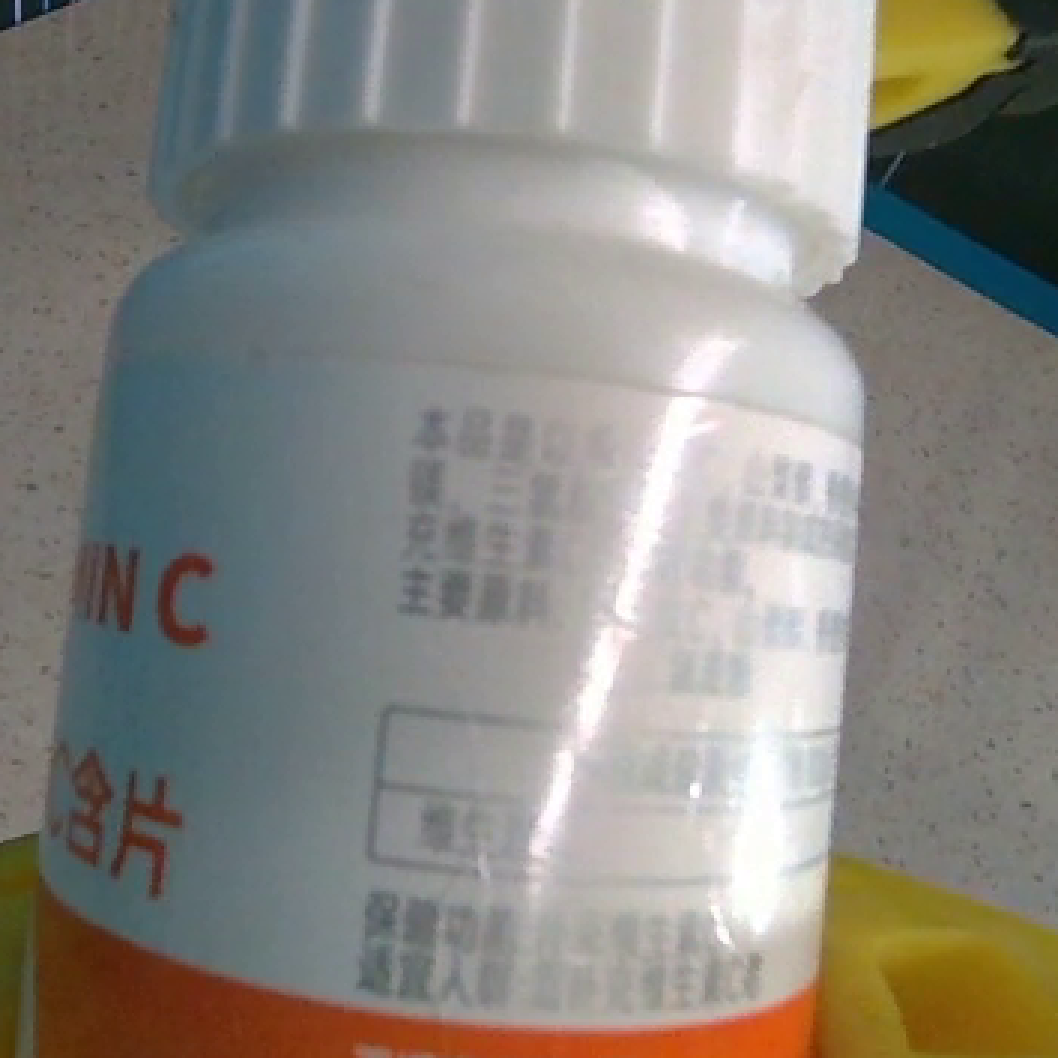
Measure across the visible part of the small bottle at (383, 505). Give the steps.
Real size ≈ 3.9 cm
Opposite edges: (92, 479), (851, 548)
Apparent size = √((851 − 92)² + (548 − 479)²) = 762 px
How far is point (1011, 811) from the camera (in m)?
0.394
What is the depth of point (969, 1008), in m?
0.070
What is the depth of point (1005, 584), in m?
0.466
